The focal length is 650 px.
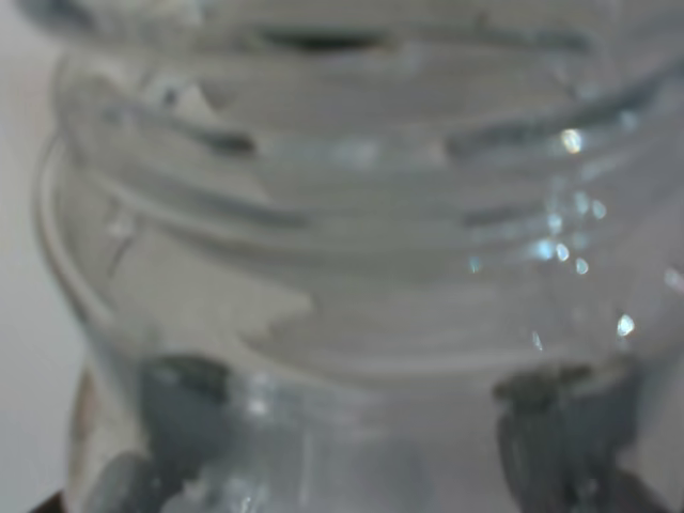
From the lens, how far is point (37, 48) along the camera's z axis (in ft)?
0.958

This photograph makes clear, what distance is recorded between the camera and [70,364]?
26.0cm

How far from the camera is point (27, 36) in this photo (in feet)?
0.956

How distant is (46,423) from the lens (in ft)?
0.830

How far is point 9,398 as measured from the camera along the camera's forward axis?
25.2 centimetres

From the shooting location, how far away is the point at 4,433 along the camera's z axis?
249 mm

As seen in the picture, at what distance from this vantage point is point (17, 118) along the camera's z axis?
280 mm

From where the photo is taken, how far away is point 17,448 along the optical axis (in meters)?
0.248

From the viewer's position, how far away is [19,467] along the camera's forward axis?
24.6 cm
